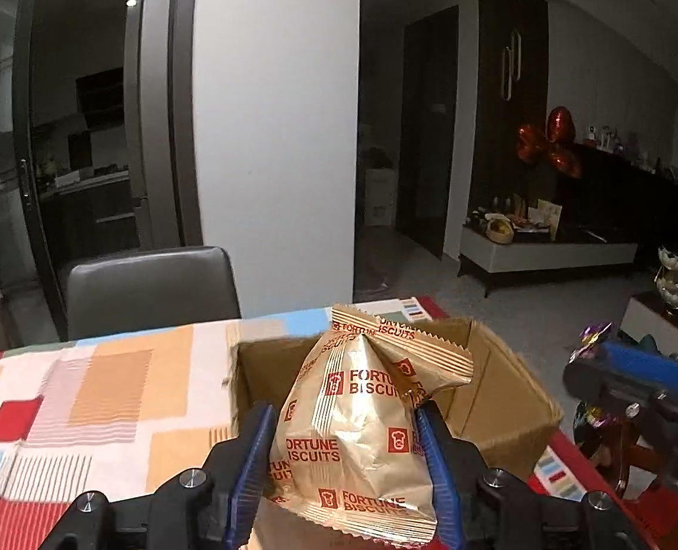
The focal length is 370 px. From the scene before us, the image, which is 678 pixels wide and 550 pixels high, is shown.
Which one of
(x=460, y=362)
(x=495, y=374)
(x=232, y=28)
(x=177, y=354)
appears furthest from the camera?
(x=232, y=28)

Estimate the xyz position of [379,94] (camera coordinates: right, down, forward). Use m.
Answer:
(0.403, -1.890, 3.449)

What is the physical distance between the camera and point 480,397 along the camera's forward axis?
33.4 cm

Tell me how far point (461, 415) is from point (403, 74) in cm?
346.9

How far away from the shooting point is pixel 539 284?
2537 millimetres

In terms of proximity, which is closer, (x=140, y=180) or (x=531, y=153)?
(x=140, y=180)

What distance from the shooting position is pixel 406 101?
316.5 centimetres

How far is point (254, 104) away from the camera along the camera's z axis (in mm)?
1165

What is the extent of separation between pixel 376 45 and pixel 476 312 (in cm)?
286.8

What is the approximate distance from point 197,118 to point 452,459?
1317 millimetres

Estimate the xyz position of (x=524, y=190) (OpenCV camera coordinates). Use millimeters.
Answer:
(1390, -669, 2457)

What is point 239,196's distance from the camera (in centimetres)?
128.8

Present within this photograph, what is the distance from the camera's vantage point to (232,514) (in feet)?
0.208

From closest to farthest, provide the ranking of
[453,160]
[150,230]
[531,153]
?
[150,230] < [531,153] < [453,160]

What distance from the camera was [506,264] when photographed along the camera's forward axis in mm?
2225

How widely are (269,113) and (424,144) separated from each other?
214.3cm

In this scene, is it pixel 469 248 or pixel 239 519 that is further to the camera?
pixel 469 248

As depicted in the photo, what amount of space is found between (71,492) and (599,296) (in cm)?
321.4

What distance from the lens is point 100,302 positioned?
2.002ft

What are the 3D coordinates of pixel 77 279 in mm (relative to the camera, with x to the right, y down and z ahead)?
(-527, -7, 601)

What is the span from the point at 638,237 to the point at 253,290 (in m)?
3.640

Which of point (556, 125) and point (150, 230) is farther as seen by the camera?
point (556, 125)

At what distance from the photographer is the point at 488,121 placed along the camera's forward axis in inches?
86.95
